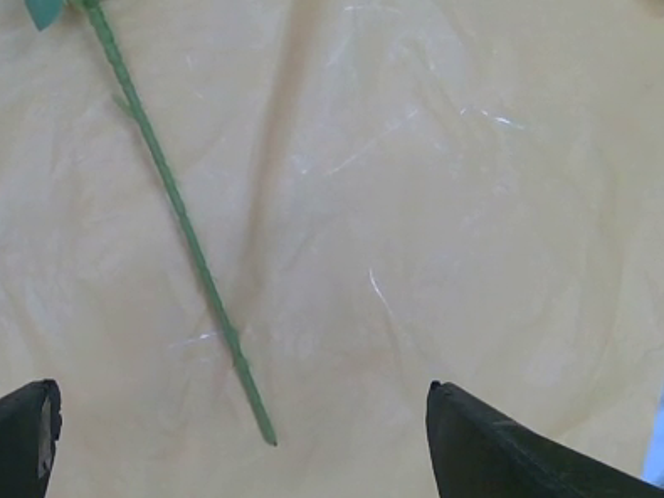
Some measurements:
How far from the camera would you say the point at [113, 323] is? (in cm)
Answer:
approx. 31.5 cm
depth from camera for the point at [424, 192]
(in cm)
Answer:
approx. 35.1 cm
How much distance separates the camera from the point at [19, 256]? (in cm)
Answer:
approx. 30.5 cm
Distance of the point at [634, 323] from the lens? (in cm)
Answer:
approx. 38.2 cm
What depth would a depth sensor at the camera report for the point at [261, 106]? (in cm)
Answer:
approx. 33.1 cm
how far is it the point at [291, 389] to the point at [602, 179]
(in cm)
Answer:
approx. 20.3 cm
